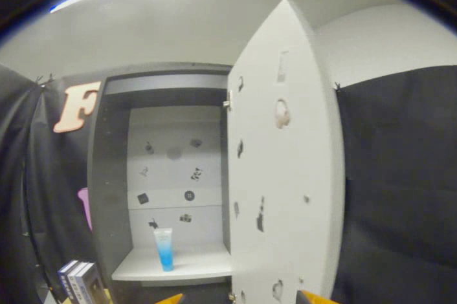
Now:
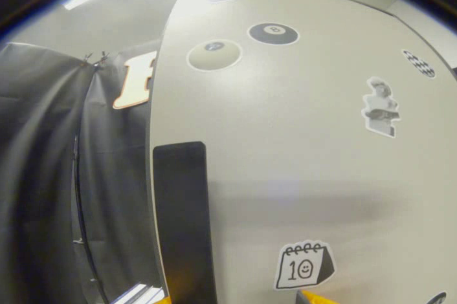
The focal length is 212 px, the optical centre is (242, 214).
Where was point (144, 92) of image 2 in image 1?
[77, 120]
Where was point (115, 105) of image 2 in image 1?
[55, 128]
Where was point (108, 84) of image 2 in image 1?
[49, 106]
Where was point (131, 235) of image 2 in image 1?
[63, 229]
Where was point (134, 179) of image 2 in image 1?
[67, 186]
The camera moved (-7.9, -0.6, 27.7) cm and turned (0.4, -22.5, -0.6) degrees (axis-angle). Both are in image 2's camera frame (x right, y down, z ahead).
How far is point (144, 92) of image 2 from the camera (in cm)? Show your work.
Same point in image 1: (77, 120)
Lens distortion: too large to triangulate
Depth: about 57.1 cm
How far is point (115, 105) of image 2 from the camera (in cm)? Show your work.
Same point in image 1: (55, 128)
Lens distortion: too large to triangulate
Depth: about 58.5 cm
